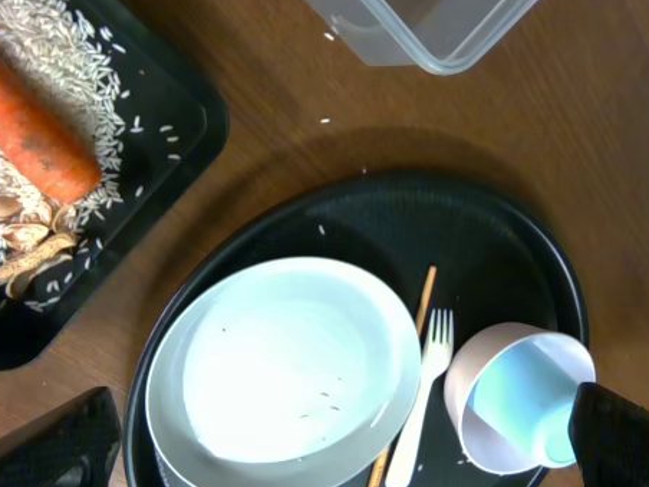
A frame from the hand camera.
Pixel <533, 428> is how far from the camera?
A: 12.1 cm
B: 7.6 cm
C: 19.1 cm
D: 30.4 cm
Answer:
D
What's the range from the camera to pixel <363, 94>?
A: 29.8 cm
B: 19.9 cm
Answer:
A
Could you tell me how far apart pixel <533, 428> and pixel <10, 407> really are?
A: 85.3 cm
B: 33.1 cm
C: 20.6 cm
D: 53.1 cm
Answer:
B
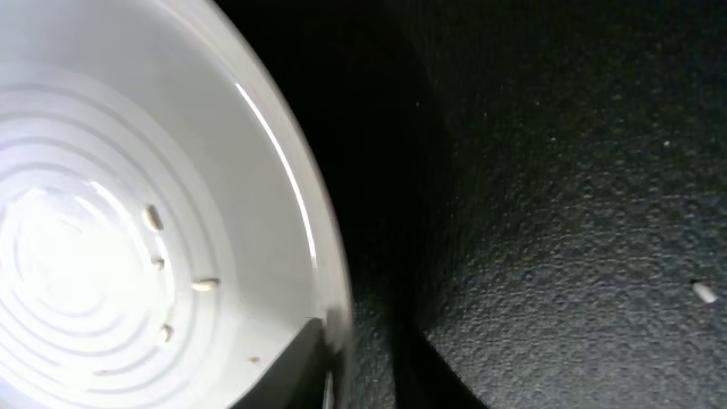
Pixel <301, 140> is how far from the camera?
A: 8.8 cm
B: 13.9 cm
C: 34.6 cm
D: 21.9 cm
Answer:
A
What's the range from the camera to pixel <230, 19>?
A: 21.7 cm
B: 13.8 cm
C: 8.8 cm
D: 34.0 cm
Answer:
C
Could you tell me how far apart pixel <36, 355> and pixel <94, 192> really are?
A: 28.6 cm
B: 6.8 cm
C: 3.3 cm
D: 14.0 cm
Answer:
B
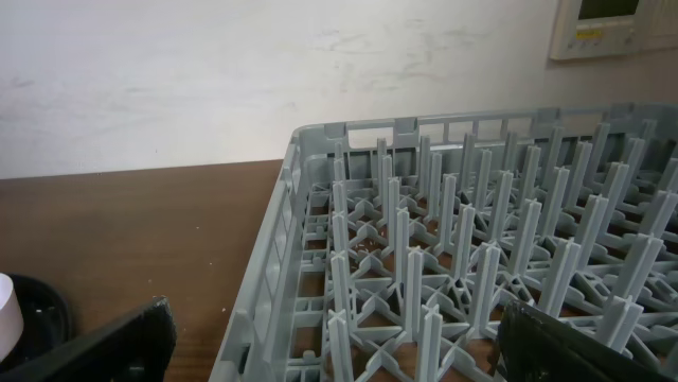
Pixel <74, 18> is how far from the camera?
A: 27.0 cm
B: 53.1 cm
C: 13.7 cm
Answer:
B
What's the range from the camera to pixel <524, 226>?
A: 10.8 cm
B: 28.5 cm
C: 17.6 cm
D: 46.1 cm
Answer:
B
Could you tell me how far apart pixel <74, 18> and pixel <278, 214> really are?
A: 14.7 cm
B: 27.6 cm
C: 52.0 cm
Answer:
C
